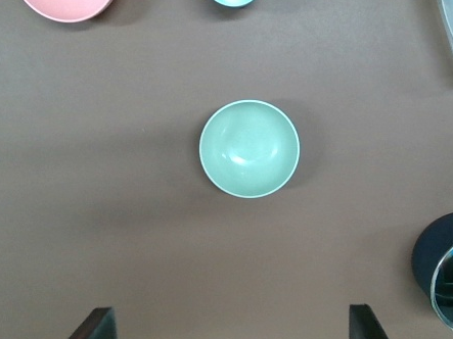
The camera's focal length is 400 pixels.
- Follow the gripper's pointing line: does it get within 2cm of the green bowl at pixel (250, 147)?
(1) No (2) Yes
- (1)
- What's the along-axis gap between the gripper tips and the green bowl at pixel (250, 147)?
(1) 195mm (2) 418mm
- (2)
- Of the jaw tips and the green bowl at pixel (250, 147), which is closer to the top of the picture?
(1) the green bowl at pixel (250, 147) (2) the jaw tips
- (1)
